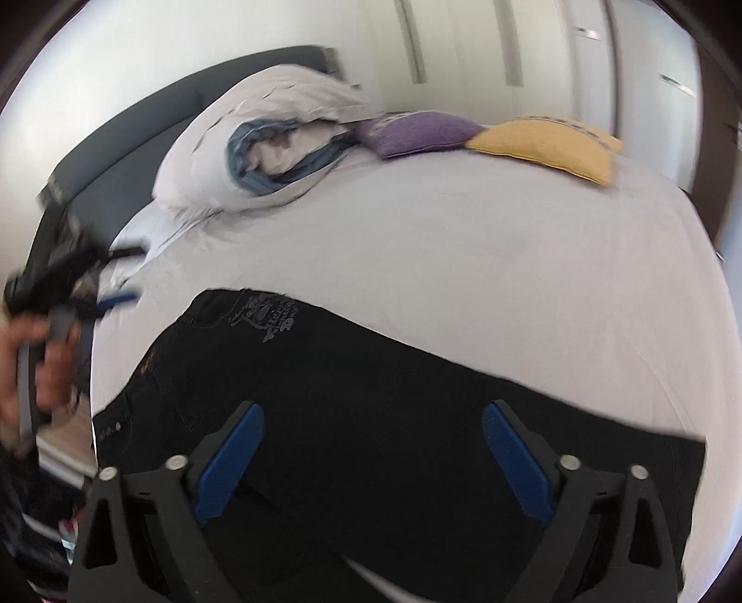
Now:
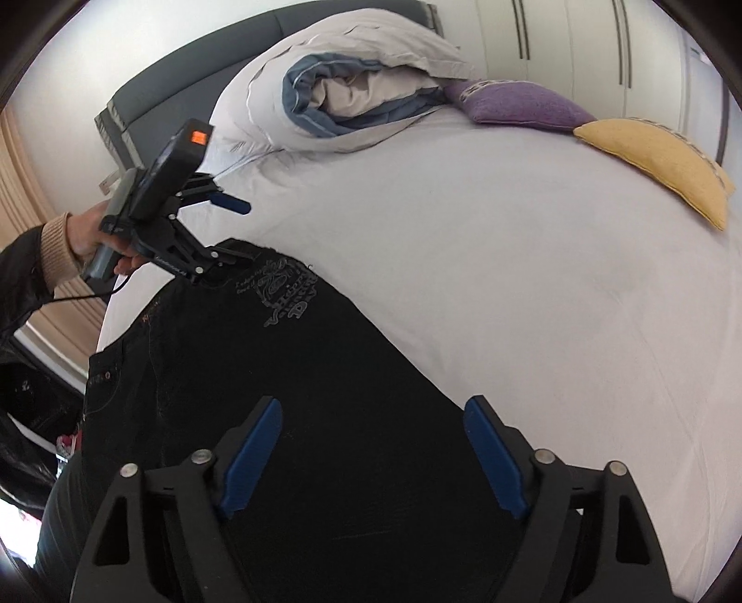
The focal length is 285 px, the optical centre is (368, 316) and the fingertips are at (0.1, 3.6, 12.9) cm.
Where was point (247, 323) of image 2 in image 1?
[249, 343]
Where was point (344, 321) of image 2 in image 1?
[327, 325]
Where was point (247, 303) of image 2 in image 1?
[242, 330]
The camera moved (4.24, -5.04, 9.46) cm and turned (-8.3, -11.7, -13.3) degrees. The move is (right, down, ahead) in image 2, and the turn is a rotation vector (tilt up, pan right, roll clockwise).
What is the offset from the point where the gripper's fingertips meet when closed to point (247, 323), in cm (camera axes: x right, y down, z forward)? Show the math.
Match in image 1: (249, 343)
Lens distortion: small
Without the rotation = (249, 343) rotated by (8.3, 11.7, 13.3) degrees = (314, 281)
Shift in x = 314 - 247 = 67 px
Pixels from centre = 314 - 368 = -54 px
Depth = (focal length × move right - pixels from centre × move ahead) / shift = (285 × 4.24 - (-54) × 9.46) / 67 = (1208.4 - (-510.84)) / 67 = 1719.24 / 67 = 25.7 cm
Right of the camera ≈ -11.6 cm
Down from the camera ≈ 0.7 cm
From the fingertips = (right, down, depth) - fingertips = (-11.6, 0.7, 25.7) - (0.1, 3.6, 12.9) = (-11.7, -2.9, 12.8) cm
Would the fingertips close on that exact spot? no
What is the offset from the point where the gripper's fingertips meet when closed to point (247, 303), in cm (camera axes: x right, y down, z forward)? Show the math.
Match in image 1: (242, 330)
Lens distortion: small
Without the rotation = (242, 330) rotated by (8.3, 11.7, 13.3) degrees = (310, 268)
Shift in x = 310 - 247 = 63 px
Pixels from centre = 310 - 368 = -58 px
Depth = (focal length × move right - pixels from centre × move ahead) / shift = (285 × 4.24 - (-58) × 9.46) / 63 = (1208.4 - (-548.68)) / 63 = 1757.08 / 63 = 27.9 cm
Right of the camera ≈ -12.6 cm
Down from the camera ≈ -1.4 cm
From the fingertips = (right, down, depth) - fingertips = (-12.6, -1.4, 27.9) - (0.1, 3.6, 12.9) = (-12.7, -5.0, 15.0) cm
Would the fingertips close on that exact spot? no
